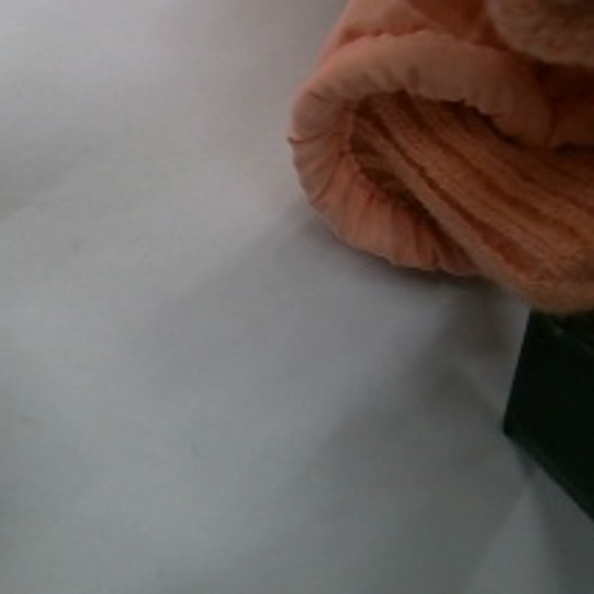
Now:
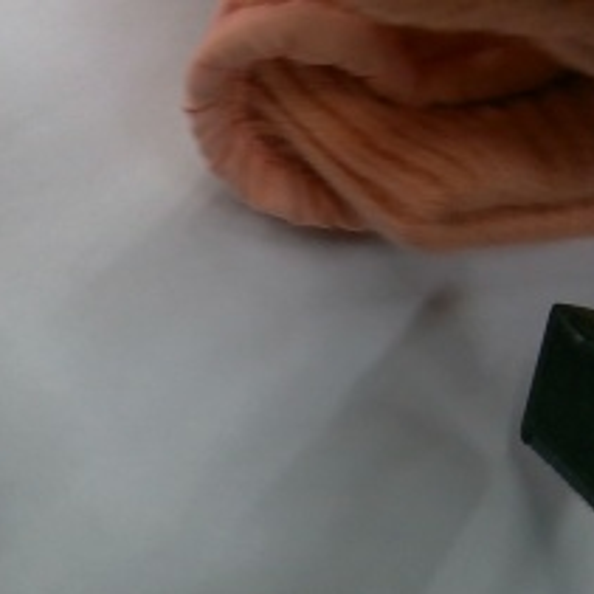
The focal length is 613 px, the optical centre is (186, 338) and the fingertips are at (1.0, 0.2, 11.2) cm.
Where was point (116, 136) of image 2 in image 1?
[209, 157]
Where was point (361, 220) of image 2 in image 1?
[471, 267]
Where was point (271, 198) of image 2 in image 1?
[372, 236]
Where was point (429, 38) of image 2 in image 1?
[564, 74]
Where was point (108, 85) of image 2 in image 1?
[205, 104]
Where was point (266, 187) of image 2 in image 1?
[367, 224]
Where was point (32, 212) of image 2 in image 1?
[117, 230]
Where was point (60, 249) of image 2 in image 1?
[141, 270]
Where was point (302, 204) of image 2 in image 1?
[406, 244]
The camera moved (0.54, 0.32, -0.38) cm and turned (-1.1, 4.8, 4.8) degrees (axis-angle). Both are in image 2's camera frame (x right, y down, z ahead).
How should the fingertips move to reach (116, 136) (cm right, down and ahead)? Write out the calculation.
Same point in image 1: (209, 157)
Lens distortion: small
With the camera's turn undone = (209, 157) rotated by (1.1, -4.8, -4.8) degrees = (142, 145)
Parallax in x = 142 - 116 = 26 px
Pixels from centre = 142 - 186 = -44 px
Depth = (focal length × move right - pixels from centre × move ahead) / parallax = (613 × 0.54 - (-44) × (-0.38)) / 26 = (331.02 - 16.72) / 26 = 314.3 / 26 = 12.1 cm
Right of the camera = (x - centre x) × depth / focal length = (116 - 186) × 12.1 / 613 = -1.4 cm
Down from the camera = (y - centre y) × depth / focal length = (136 - 338) × 12.1 / 613 = -4.0 cm
From the fingertips = (right, down, depth) - fingertips = (-1.4, -4.0, 12.1) - (1.0, 0.2, 11.2) = (-2.4, -4.2, 0.9) cm
Would closing now pinch that exact spot? no
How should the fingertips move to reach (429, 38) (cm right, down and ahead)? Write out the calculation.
Same point in image 1: (564, 74)
Lens distortion: small
With the camera's turn undone = (564, 74) rotated by (1.1, -4.8, -4.8) degrees = (477, 45)
Parallax in x = 477 - 429 = 48 px
Pixels from centre = 477 - 186 = 291 px
Depth = (focal length × move right - pixels from centre × move ahead) / parallax = (613 × 0.54 - 291 × (-0.38)) / 48 = (331.02 - (-110.58)) / 48 = 441.6 / 48 = 9.2 cm
Right of the camera = (x - centre x) × depth / focal length = (429 - 186) × 9.2 / 613 = 3.6 cm
Down from the camera = (y - centre y) × depth / focal length = (38 - 338) × 9.2 / 613 = -4.5 cm
From the fingertips = (right, down, depth) - fingertips = (3.6, -4.5, 9.2) - (1.0, 0.2, 11.2) = (2.6, -4.7, -2.0) cm
Would closing now pinch that exact spot? no
